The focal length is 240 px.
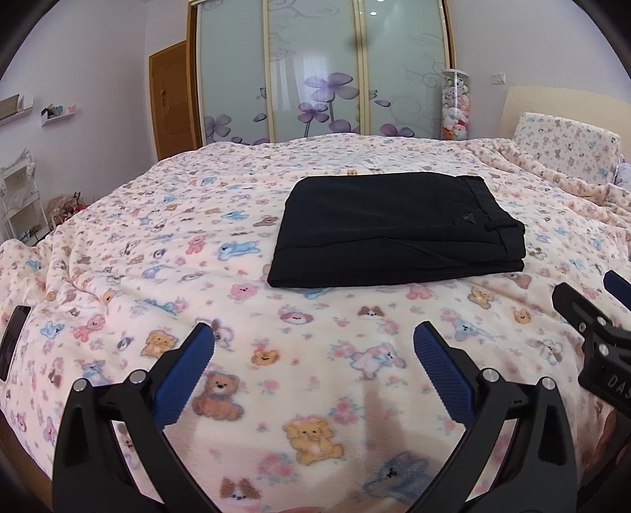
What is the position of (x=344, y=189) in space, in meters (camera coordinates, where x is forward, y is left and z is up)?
(0.318, -0.040, 0.093)

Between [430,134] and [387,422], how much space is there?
8.096 ft

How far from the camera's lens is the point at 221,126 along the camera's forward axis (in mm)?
2015

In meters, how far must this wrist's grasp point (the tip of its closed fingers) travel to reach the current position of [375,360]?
0.060

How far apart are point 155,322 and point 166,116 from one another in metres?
3.405

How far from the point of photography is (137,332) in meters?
0.165

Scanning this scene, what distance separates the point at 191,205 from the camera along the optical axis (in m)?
0.466

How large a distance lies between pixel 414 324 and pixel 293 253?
0.133 metres

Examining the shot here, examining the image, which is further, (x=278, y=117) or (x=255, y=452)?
(x=278, y=117)

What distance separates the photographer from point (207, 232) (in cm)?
35.4

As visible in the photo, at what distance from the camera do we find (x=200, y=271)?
0.868ft

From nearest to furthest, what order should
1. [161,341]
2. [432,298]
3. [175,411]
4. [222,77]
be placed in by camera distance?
[175,411]
[161,341]
[432,298]
[222,77]

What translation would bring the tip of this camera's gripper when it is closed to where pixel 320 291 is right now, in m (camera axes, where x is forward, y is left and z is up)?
(0.103, -0.006, 0.002)

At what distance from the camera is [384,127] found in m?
1.948

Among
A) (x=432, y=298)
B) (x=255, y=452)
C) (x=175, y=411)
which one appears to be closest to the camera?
(x=175, y=411)

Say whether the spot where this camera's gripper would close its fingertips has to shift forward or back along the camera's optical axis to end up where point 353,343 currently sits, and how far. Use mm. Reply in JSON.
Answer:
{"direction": "forward", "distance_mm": 42}

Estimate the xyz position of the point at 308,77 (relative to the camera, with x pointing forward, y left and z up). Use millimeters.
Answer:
(1740, 55, 1622)

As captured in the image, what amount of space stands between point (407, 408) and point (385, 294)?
0.117 meters

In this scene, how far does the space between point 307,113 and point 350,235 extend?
2.128 meters

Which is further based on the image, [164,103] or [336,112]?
[164,103]

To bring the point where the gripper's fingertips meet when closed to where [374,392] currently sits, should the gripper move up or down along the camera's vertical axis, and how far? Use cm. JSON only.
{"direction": "down", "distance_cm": 4.7}

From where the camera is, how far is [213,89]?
179.6 centimetres

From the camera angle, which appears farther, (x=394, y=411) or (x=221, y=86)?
(x=221, y=86)

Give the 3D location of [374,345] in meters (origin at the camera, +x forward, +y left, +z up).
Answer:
(0.167, -0.044, -0.065)

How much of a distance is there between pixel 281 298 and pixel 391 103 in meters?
2.276

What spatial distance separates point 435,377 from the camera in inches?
3.23

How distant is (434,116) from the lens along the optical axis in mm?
1820
